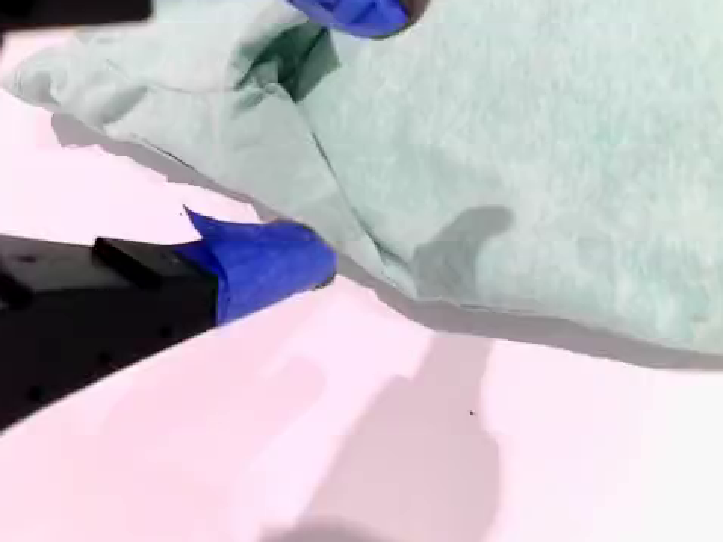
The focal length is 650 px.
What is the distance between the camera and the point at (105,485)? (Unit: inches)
7.2in

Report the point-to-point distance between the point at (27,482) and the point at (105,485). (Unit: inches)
1.4in

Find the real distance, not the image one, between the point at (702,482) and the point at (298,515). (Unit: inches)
3.3in

